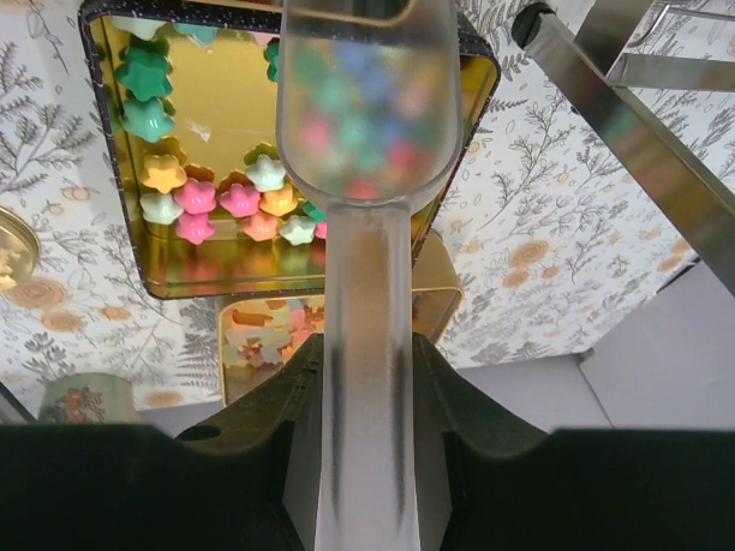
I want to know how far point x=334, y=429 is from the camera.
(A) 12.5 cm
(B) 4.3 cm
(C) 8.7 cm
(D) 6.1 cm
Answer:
(A)
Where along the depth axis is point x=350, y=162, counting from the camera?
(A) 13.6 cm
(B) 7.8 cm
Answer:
(A)
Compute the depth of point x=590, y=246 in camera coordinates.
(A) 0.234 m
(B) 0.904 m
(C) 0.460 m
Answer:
(C)
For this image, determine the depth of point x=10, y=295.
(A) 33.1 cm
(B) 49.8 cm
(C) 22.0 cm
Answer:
(A)
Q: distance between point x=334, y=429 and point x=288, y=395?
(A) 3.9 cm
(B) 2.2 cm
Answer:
(A)
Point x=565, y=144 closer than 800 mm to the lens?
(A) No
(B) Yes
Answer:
(B)
